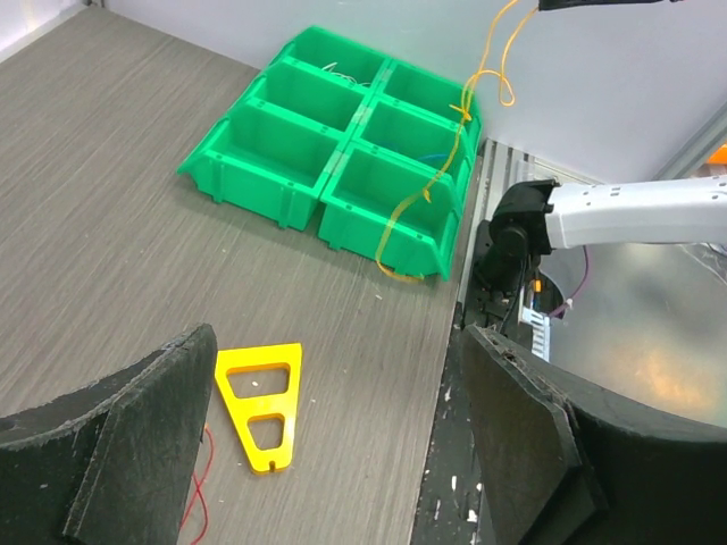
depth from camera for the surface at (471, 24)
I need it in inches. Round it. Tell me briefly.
It's about 29 inches away.
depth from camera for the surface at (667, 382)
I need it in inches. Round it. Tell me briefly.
It's about 25 inches away.
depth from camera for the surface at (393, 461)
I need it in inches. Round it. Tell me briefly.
It's about 19 inches away.
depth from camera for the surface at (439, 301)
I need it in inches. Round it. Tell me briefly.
It's about 25 inches away.
